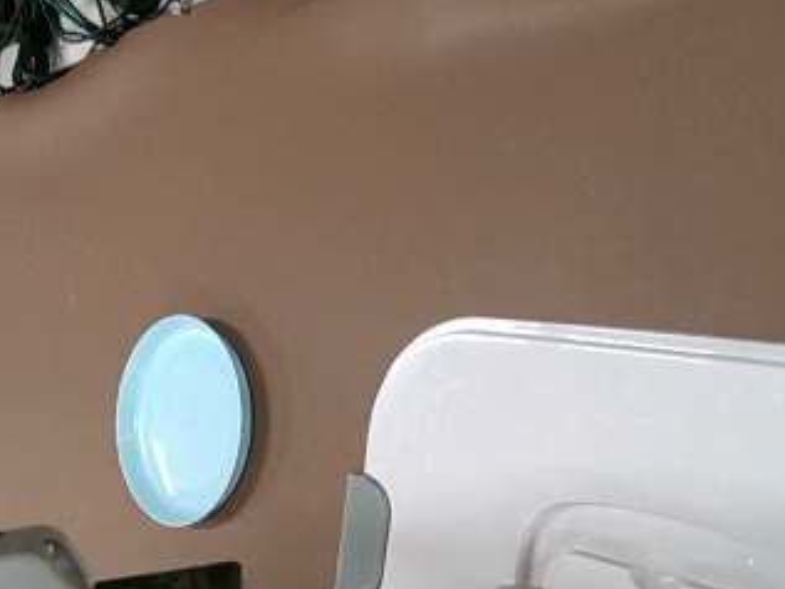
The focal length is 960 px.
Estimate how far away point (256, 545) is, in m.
0.771
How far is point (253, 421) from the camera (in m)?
0.775
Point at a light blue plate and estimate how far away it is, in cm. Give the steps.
Location: (186, 421)
Endpoints: (184, 315), (184, 525)
Size in the image = 525 - 315 = 210 px
True size ≈ 17.8 cm
Distance from the camera = focal length · true size / size in the image = 960 · 17.8 / 210 = 81.4 cm
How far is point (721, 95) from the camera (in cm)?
51.7
